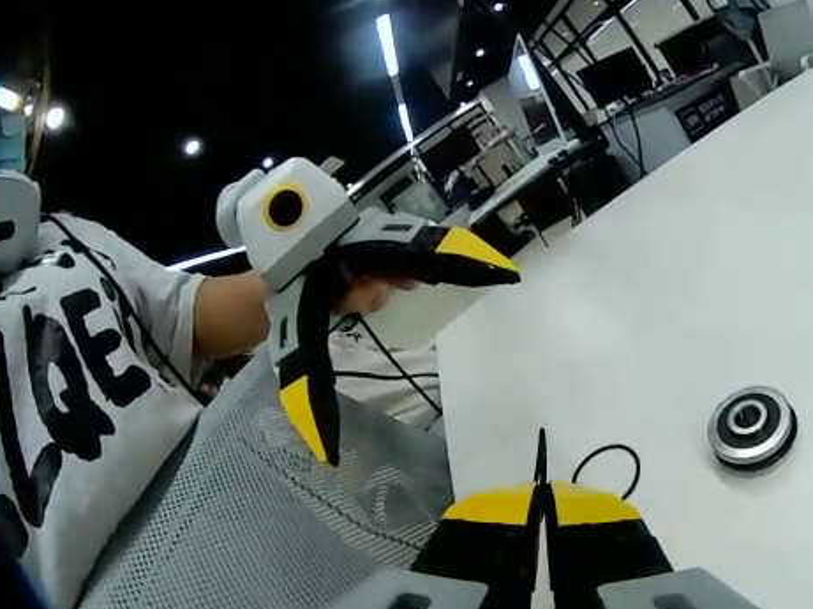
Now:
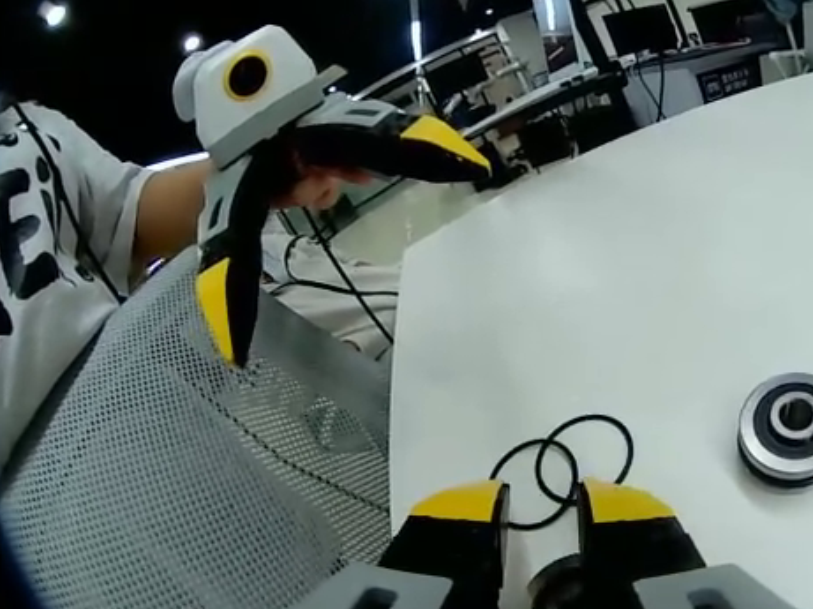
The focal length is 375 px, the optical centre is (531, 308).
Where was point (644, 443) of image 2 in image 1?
[646, 460]
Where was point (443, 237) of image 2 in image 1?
[469, 319]
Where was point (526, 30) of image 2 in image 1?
[508, 99]
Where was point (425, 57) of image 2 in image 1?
[417, 137]
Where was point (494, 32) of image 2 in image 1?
[478, 103]
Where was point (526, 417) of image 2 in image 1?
[560, 456]
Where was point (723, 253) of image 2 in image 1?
[700, 299]
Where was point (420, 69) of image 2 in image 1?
[414, 150]
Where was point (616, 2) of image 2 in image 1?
[587, 52]
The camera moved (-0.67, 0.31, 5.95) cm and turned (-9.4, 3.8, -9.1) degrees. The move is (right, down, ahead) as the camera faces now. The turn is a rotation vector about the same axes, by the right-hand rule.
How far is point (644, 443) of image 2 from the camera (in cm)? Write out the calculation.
Same point in image 1: (646, 460)
Lens distortion: too large to triangulate
Depth ~ 14.0 cm
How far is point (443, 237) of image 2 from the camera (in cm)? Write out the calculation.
Same point in image 1: (469, 319)
Lens distortion: small
Without the rotation = (469, 319) rotated by (9.4, -3.8, 9.1) degrees = (446, 245)
Shift in y = 245 - 237 = 8 px, too small to triangulate
Depth ~ 49.1 cm
